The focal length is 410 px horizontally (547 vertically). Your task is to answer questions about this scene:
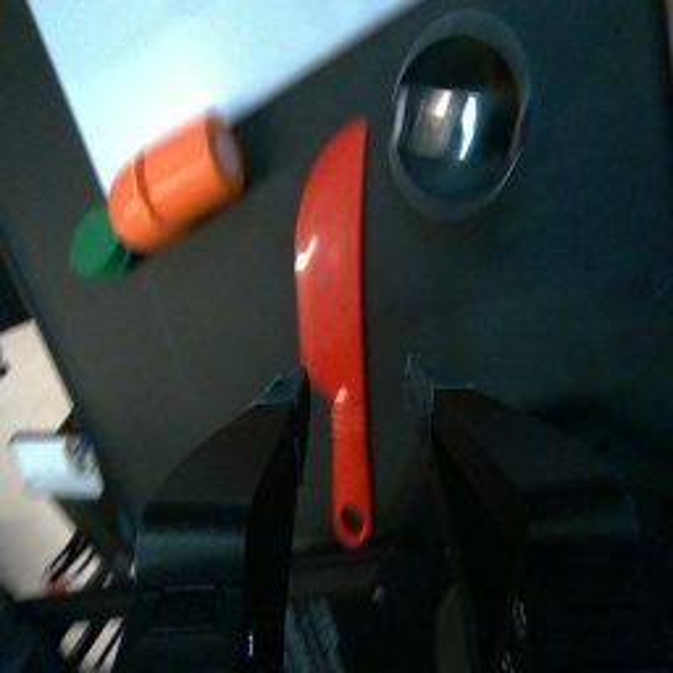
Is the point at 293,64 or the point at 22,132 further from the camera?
the point at 22,132

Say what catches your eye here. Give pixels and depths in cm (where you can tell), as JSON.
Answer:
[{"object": "orange toy carrot", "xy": [174, 182], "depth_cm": 20.3}, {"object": "round metal cutter", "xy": [453, 119]}, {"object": "black worktop", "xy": [563, 293], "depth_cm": 20.3}]

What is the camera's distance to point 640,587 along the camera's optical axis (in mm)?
69

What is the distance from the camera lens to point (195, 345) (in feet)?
0.904

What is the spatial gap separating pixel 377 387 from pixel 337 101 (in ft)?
0.397

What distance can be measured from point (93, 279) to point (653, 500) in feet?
1.179

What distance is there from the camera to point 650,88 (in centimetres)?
17.2

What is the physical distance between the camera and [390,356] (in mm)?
240

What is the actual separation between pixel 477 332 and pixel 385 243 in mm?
61

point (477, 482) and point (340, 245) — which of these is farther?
point (340, 245)

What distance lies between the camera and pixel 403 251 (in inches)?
8.65

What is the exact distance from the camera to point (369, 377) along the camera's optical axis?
248mm

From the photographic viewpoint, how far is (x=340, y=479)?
271mm

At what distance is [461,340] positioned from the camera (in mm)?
224

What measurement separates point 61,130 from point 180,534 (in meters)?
0.267

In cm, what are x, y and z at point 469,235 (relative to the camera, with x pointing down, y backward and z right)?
(-3.9, -20.8, 6.6)

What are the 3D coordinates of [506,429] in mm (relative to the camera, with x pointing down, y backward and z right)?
(16, -92, 38)

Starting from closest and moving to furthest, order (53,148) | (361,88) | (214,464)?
(214,464) → (361,88) → (53,148)
